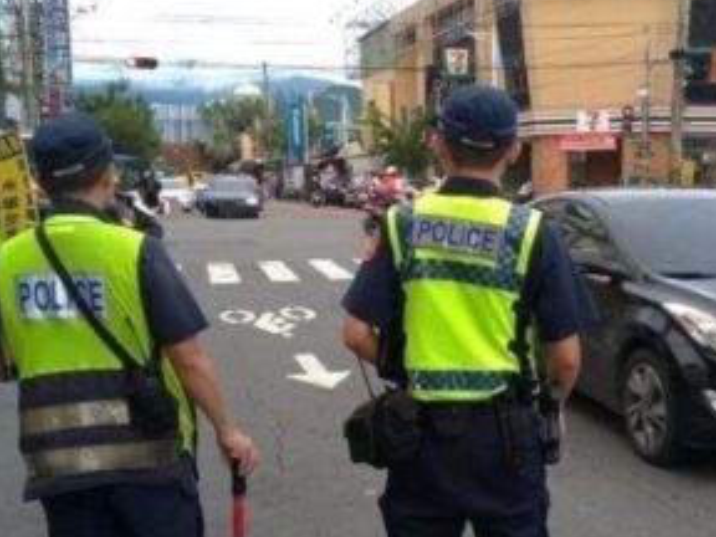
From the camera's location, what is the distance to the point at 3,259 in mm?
2844

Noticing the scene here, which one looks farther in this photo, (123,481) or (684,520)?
(684,520)

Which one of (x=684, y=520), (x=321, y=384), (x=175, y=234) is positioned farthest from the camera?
(x=175, y=234)

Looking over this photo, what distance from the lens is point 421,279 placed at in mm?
2755

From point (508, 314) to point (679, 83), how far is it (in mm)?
27773

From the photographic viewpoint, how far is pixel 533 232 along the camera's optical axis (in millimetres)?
2725

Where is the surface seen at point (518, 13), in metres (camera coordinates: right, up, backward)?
(7.10, 11.21, -46.85)

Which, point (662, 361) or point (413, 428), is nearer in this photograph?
point (413, 428)

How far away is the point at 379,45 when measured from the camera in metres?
77.0

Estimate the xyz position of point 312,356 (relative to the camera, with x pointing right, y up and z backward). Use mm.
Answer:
(-391, -775, -9357)

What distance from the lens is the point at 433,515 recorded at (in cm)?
275

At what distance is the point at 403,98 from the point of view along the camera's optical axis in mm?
69369

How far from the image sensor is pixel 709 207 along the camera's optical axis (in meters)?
6.45

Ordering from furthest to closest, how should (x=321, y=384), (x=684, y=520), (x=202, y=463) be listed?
(x=321, y=384), (x=202, y=463), (x=684, y=520)

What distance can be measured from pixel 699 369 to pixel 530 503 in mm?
2659

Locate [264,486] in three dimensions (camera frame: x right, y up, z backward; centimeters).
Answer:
(-48, -113, -553)

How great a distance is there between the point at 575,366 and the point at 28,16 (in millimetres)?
19583

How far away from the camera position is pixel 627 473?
540cm

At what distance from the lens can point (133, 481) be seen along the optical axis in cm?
280

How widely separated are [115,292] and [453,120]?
3.15 ft

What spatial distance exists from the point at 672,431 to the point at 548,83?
42.5m

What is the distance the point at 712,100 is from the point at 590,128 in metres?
5.57
